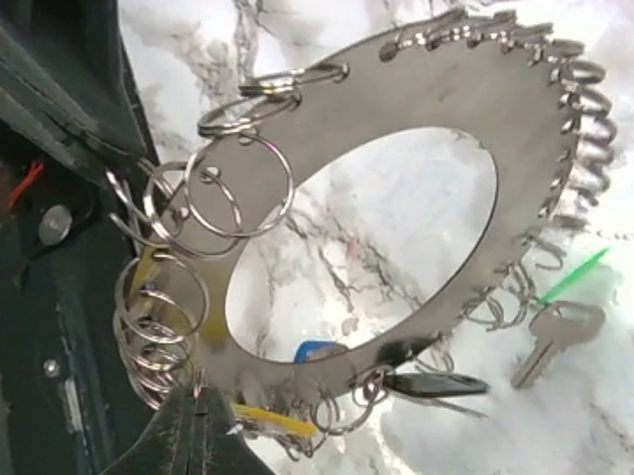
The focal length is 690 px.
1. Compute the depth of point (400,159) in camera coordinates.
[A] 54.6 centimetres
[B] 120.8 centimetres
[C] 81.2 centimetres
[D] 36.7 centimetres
[D] 36.7 centimetres
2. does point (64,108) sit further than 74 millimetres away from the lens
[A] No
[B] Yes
[B] Yes
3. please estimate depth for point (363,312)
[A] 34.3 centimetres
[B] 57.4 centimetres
[A] 34.3 centimetres
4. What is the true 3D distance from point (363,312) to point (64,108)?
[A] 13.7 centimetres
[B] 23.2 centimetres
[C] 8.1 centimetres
[B] 23.2 centimetres
